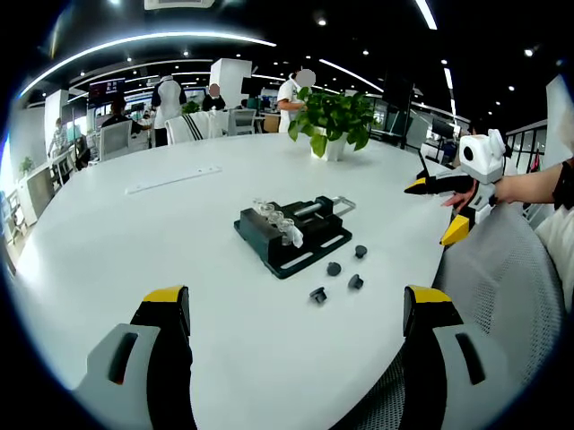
Does point column 231, row 181 lie beyond 730 millimeters of the camera? (yes/no)
Answer: no
Tell me the distance between the camera and point column 289, row 245.
Answer: Point column 289, row 245 sits about 245 millimeters away.
Which is farther out, point column 239, row 333 or point column 375, row 163?
Answer: That would be point column 375, row 163.
How far is point column 352, row 153 from where the picture was taken?
Answer: Approximately 951 millimeters.
